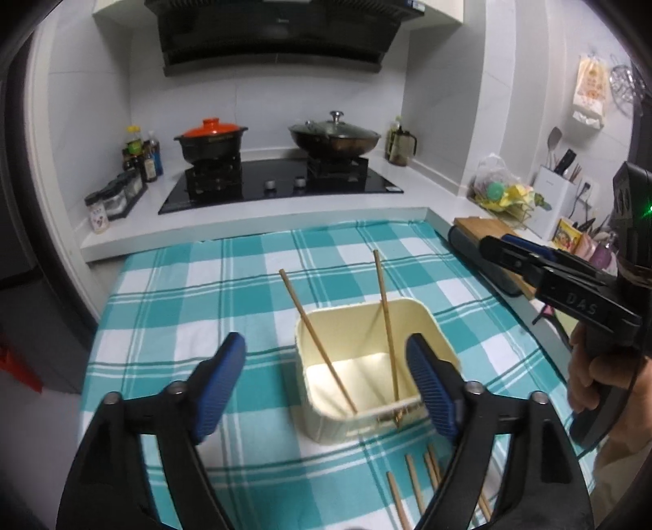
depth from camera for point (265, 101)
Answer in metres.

About 0.859 metres

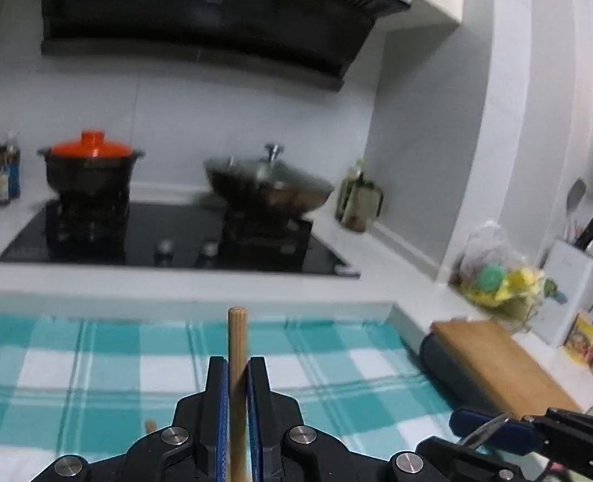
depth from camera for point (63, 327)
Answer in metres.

About 0.427 metres

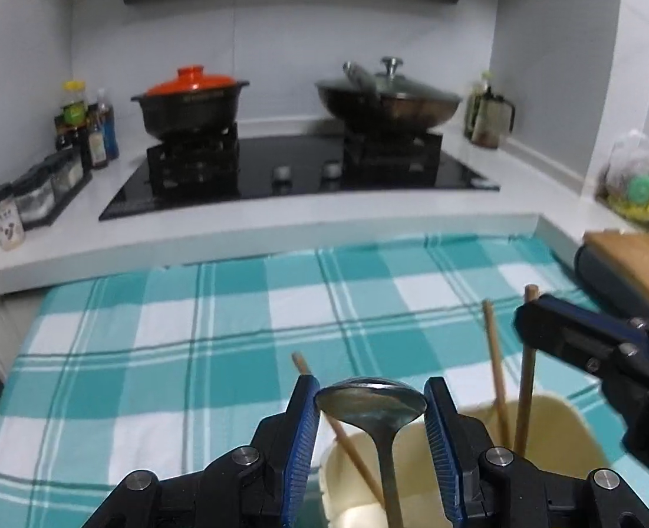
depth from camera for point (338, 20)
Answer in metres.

About 0.842 metres

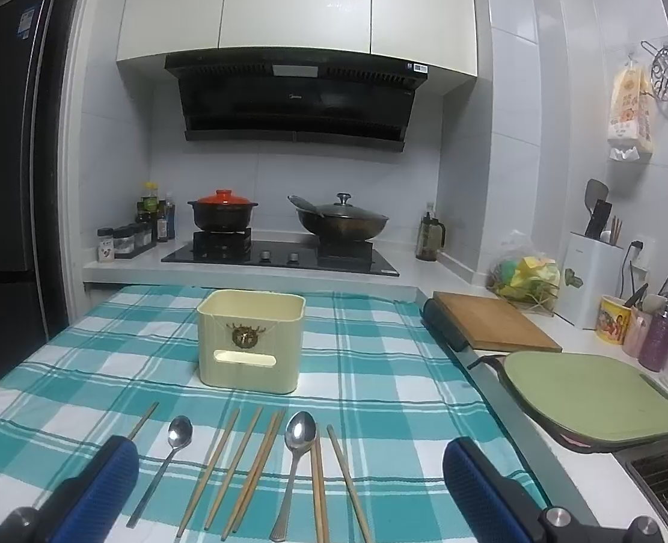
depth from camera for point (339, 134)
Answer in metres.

About 1.396 metres

